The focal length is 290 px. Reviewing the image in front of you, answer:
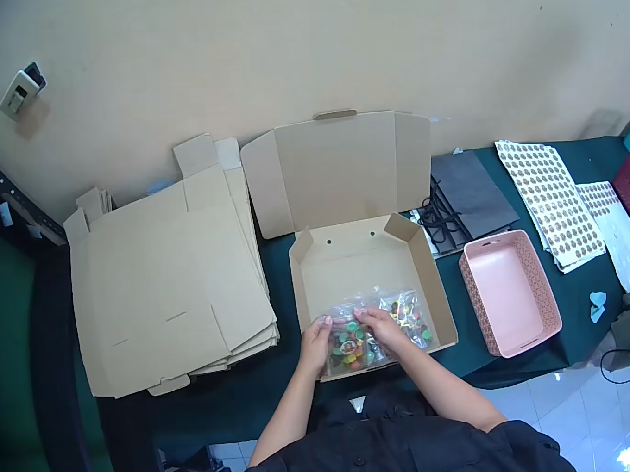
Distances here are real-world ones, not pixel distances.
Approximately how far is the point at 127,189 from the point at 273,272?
1.573 feet

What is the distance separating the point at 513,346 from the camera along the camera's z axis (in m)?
0.540

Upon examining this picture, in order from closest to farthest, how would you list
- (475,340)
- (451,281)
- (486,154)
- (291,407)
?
1. (291,407)
2. (475,340)
3. (451,281)
4. (486,154)

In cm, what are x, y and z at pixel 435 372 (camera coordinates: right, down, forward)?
(20.0, 23.8, 41.8)

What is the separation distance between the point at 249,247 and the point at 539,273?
74.9 cm

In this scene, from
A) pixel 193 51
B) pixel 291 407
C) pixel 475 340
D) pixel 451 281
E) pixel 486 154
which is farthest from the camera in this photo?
pixel 486 154

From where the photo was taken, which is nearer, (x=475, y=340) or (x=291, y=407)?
(x=291, y=407)

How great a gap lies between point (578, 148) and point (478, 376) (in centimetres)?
121.1

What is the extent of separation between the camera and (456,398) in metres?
0.366

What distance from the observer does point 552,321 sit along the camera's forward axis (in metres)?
0.553

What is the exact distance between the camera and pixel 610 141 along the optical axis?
0.919 metres

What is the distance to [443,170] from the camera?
0.821 m

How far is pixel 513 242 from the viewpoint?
703 mm

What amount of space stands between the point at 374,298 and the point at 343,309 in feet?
0.485

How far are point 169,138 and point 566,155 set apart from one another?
1.509 m

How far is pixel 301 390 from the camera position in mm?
453

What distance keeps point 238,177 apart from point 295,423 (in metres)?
0.510

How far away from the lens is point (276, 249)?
0.782 m

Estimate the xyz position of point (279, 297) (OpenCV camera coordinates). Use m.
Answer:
(-0.097, 0.162, 0.740)

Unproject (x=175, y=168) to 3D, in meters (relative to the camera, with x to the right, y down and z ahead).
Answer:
(-0.374, -0.174, 0.670)

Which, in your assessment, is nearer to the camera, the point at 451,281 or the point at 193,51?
the point at 193,51

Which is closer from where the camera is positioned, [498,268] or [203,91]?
[203,91]

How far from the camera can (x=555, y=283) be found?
24.21 inches
